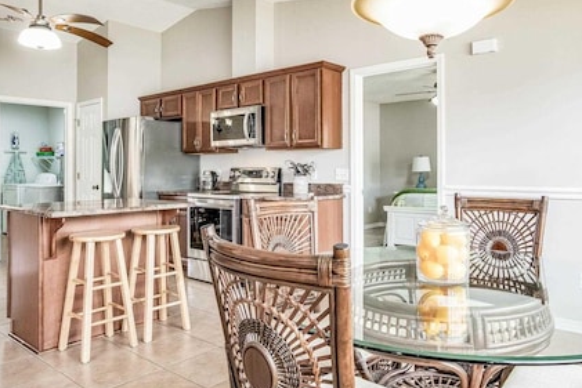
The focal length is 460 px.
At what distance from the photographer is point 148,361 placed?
2.88 meters

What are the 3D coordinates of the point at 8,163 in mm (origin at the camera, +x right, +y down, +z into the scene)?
(-4975, -549, 8421)

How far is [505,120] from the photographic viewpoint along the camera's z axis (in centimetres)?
342

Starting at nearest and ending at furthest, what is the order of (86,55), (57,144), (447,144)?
(447,144)
(86,55)
(57,144)

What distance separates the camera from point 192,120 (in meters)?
5.60

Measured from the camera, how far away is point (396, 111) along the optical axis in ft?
29.0

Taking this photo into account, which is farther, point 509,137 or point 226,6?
point 226,6

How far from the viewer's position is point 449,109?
3700 millimetres

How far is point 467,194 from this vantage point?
364cm

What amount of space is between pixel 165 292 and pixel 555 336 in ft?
9.24

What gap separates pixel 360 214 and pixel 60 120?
21.9 feet

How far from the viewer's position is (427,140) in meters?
8.41

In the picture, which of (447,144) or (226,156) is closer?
(447,144)

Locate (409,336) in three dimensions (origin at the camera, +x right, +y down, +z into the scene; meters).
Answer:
(0.34, 0.40, 1.30)

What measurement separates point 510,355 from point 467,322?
0.23 metres

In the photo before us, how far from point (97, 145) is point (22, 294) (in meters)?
3.47

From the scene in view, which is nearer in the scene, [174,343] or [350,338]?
[350,338]

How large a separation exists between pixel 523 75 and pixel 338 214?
6.71ft

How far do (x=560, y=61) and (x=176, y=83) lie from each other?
4.63 metres

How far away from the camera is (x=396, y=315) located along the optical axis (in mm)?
1467

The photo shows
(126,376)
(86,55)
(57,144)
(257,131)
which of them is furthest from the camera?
(57,144)

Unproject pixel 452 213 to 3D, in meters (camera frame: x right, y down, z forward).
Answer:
(1.39, 0.16, 3.84)

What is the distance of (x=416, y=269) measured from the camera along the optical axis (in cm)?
201
